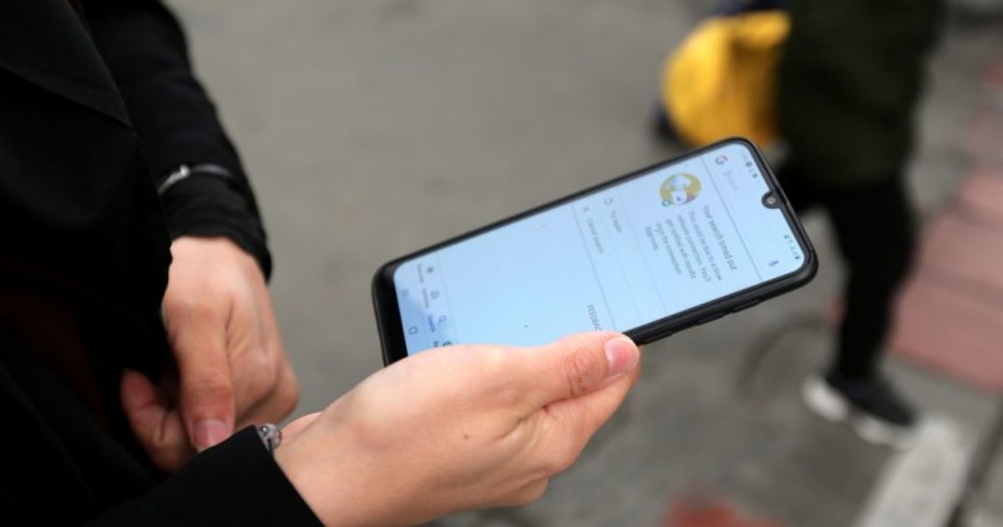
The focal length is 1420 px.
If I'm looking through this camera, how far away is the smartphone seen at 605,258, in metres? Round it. About 0.50 metres from the camera.
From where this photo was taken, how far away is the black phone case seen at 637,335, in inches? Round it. Looks like 19 inches.
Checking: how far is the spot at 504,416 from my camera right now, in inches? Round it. About 16 inches.
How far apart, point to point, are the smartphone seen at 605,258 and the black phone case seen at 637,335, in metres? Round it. Just about 0.04 metres.
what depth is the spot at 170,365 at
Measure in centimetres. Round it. Roughly 48 centimetres.
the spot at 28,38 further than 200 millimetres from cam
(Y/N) Y
